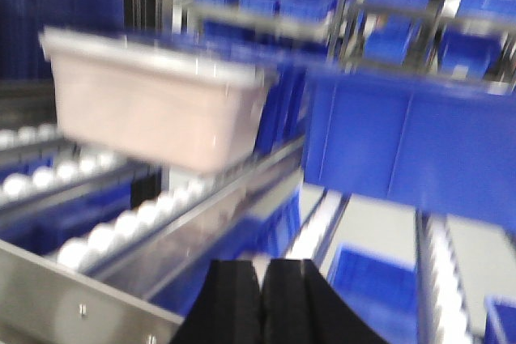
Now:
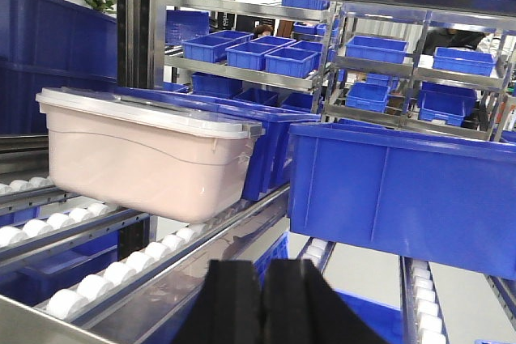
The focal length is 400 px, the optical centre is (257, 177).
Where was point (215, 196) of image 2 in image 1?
[227, 148]
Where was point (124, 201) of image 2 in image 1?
[134, 153]
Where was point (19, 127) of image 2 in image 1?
[25, 75]
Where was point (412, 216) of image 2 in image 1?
[432, 170]
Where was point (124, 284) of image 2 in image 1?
[135, 237]
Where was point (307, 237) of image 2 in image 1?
[321, 191]
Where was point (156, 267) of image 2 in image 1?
[167, 220]
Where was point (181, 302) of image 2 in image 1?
[193, 255]
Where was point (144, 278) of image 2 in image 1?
[155, 232]
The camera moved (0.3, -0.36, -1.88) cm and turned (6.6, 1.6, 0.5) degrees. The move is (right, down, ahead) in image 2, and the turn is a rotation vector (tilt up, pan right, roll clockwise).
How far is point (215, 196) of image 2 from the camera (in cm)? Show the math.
Match in image 1: (227, 148)
Lens distortion: small
Without the rotation = (227, 148) rotated by (-6.6, -1.6, -0.5) degrees = (216, 194)
Shift in y = 194 - 196 = -2 px, too small to triangulate
Estimated depth ≈ 56.8 cm
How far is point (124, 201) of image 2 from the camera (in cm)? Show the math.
Match in image 1: (134, 153)
Lens distortion: small
Without the rotation = (134, 153) rotated by (-6.6, -1.6, -0.5) degrees = (122, 200)
Shift in x = 122 - 124 = -2 px, too small to triangulate
Estimated depth ≈ 58.5 cm
